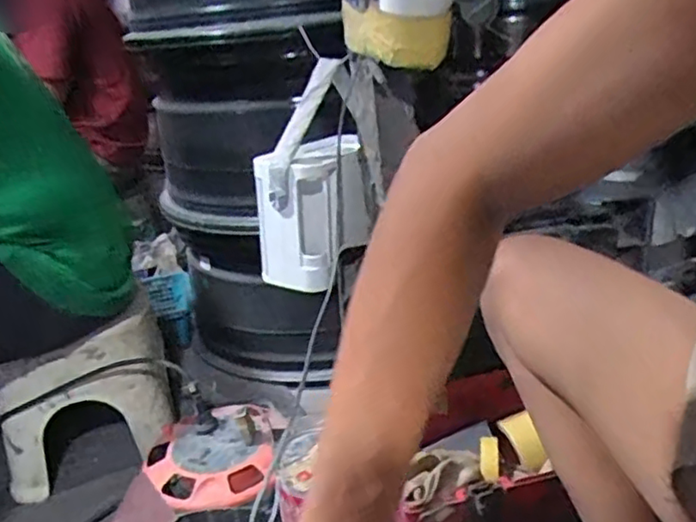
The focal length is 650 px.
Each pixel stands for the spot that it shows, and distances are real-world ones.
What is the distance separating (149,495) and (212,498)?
0.257ft

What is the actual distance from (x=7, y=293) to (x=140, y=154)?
2.721 feet

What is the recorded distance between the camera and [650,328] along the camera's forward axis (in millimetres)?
527

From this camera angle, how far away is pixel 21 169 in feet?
3.623

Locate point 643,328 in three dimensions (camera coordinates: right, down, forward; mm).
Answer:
(240, 55, 528)

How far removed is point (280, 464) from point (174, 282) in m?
0.650

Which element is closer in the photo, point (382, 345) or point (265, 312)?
point (382, 345)

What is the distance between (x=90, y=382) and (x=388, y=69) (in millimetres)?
551

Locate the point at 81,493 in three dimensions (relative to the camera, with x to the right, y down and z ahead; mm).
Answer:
(-364, 317, 888)

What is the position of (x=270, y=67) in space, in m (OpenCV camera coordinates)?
(-0.115, -0.286, 0.960)

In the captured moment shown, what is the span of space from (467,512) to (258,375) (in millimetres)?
554

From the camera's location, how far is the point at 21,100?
958 mm

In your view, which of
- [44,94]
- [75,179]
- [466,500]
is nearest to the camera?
[466,500]

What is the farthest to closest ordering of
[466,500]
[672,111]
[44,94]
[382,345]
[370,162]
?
1. [44,94]
2. [370,162]
3. [466,500]
4. [382,345]
5. [672,111]

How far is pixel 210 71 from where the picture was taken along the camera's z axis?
3.002ft

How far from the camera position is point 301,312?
1.063 metres

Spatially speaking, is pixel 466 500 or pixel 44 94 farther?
pixel 44 94

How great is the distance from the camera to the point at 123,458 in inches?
37.26

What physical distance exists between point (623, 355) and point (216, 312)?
0.769 meters

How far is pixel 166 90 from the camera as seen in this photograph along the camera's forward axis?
3.124ft

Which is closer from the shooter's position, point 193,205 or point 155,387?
point 155,387

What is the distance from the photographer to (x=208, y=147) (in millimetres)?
951

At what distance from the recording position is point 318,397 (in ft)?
3.542
